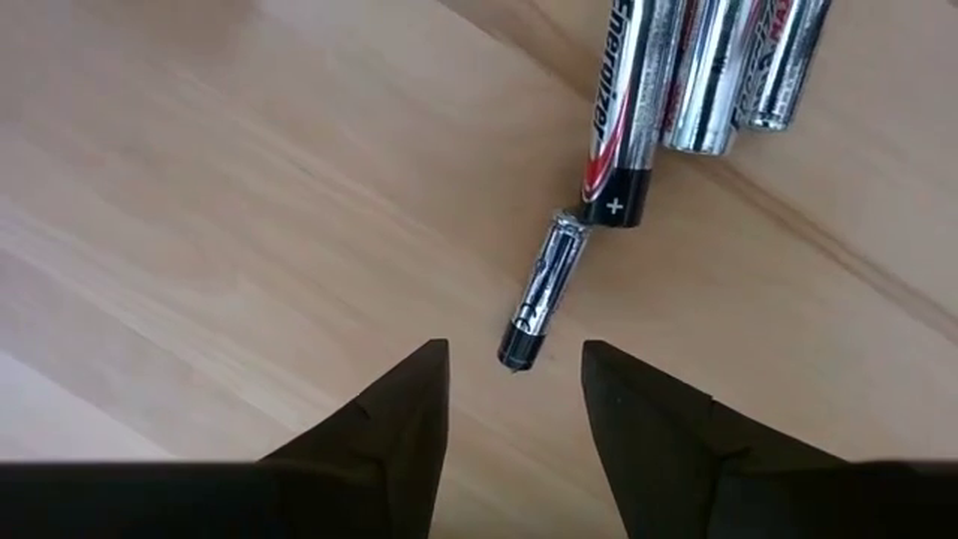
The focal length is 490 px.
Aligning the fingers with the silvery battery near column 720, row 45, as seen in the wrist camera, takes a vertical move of 6.5 centimeters up.
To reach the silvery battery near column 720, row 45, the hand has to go right.
